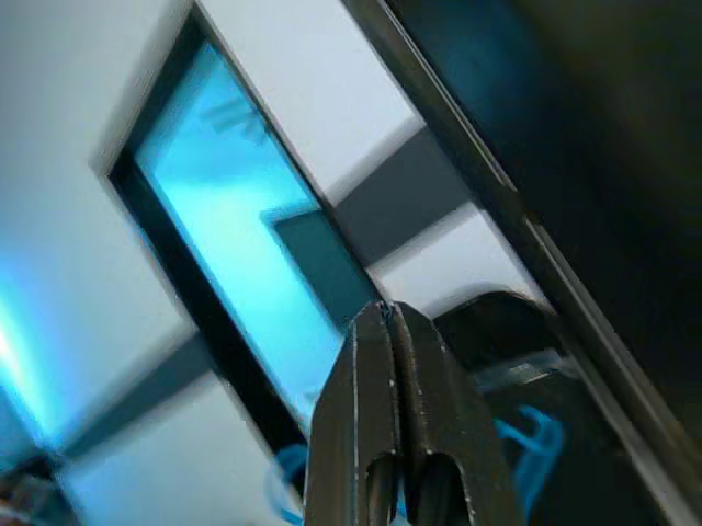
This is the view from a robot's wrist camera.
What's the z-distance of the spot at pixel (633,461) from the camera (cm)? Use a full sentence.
From the viewpoint of this photo, the spot at pixel (633,461) is 82.9 cm away.
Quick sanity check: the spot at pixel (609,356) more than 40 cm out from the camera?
yep
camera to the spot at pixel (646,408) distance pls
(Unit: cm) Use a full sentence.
The depth of the spot at pixel (646,408) is 90.5 cm.
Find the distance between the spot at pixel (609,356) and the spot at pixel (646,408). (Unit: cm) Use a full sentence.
The actual distance between the spot at pixel (609,356) and the spot at pixel (646,408) is close to 13.2 cm.
